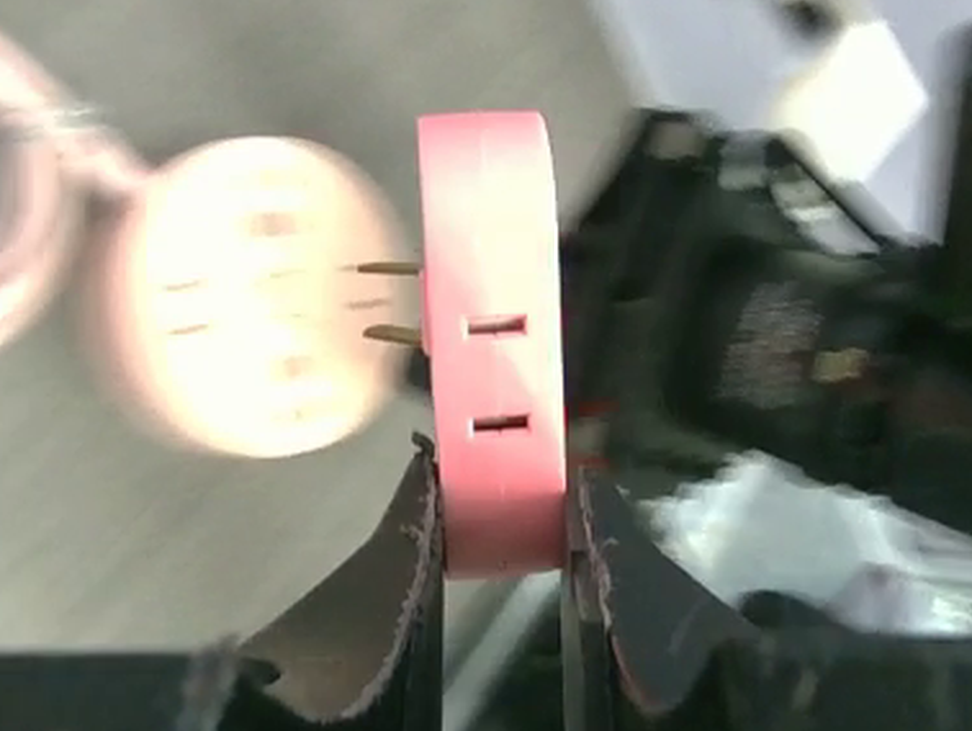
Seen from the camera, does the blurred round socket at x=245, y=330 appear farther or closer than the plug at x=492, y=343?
farther
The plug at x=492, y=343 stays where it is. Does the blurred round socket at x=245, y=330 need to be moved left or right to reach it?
right
